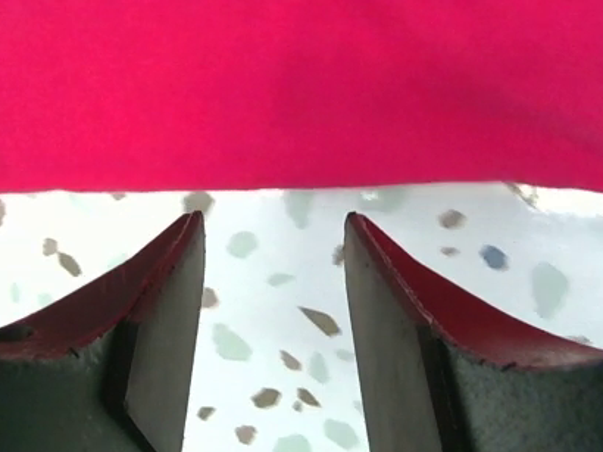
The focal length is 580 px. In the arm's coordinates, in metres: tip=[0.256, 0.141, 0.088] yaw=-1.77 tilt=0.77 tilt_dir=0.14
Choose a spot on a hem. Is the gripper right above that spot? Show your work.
Hem: at (266, 177)
Spot straight below the gripper: (336, 173)
Error right in the image ≈ -0.028 m
Error up in the image ≈ -0.004 m
Image right, in the arm's axes = (cos(yaw), sin(yaw)) = (cos(-1.77), sin(-1.77)) = (-0.198, -0.980)
Image up, in the arm's axes = (-sin(yaw), cos(yaw)) = (0.980, -0.198)
Move = error right · image right + error up · image up = -0.028 · (-0.198, -0.980) + (-0.004) · (0.980, -0.198) = (0.002, 0.028) m
Goal = tip + move = (0.256, 0.141) + (0.002, 0.028) = (0.258, 0.169) m
Distance to move = √(0.002² + 0.028²) = 0.028 m
Lined up (within 0.02 m)? 0.028 ≥ 0.02, so no
